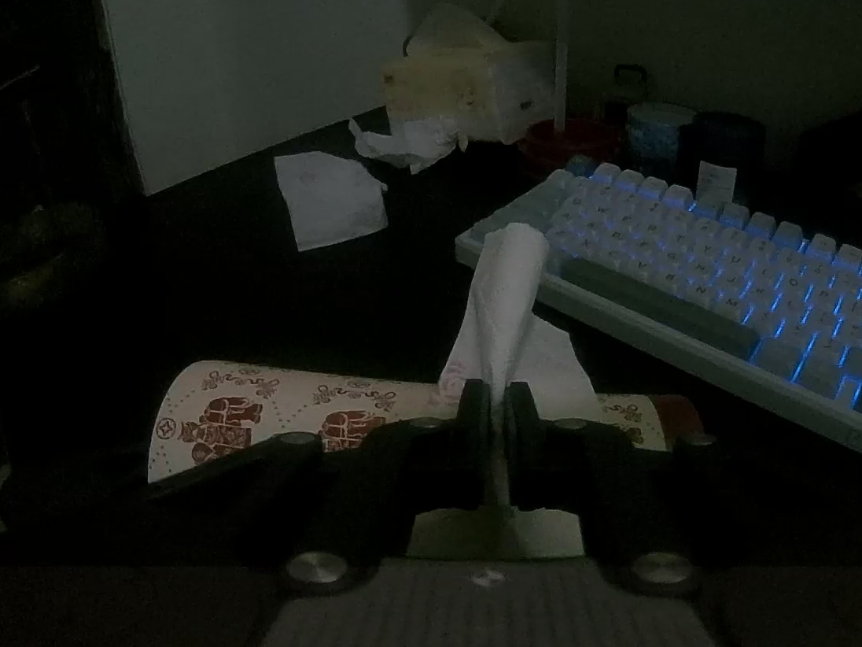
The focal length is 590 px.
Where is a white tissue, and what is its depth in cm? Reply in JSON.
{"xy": [333, 200], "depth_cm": 42.7}
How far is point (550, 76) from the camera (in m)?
0.516
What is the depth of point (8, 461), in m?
0.243
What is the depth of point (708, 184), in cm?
42.1
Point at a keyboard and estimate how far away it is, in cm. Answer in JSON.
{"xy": [827, 334], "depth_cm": 27.0}
